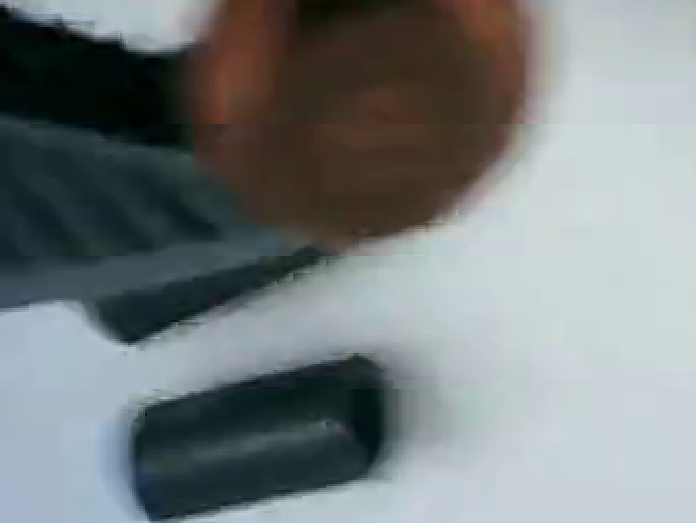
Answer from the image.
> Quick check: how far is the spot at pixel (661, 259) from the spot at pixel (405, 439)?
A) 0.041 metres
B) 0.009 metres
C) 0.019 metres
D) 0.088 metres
D)
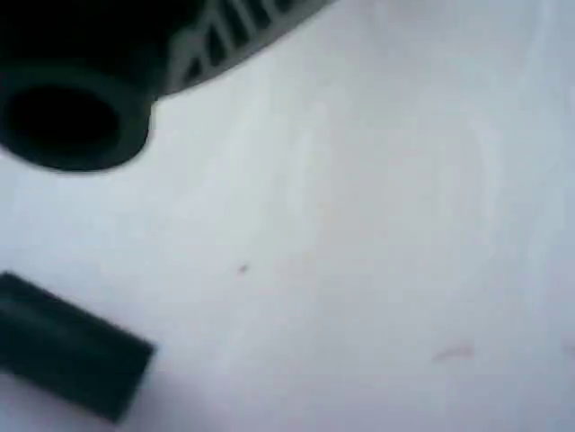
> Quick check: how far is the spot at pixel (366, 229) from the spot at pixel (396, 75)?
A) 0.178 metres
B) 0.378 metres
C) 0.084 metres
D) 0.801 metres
C)
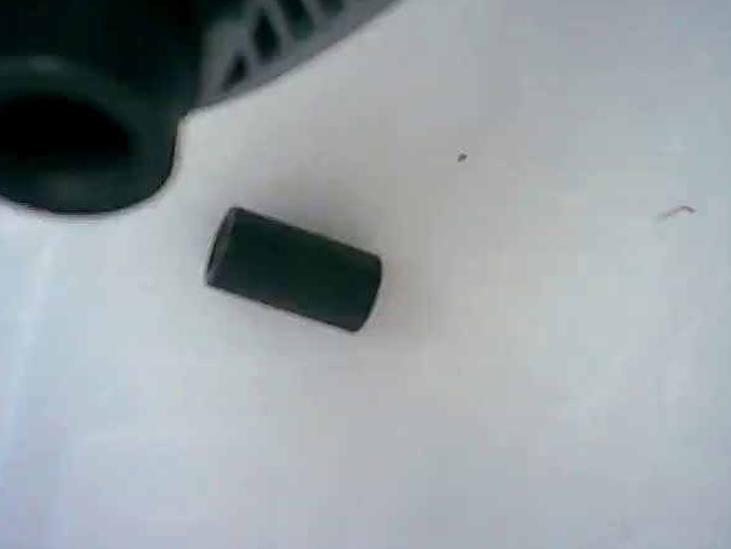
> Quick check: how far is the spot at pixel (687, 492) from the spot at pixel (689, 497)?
0.002 metres
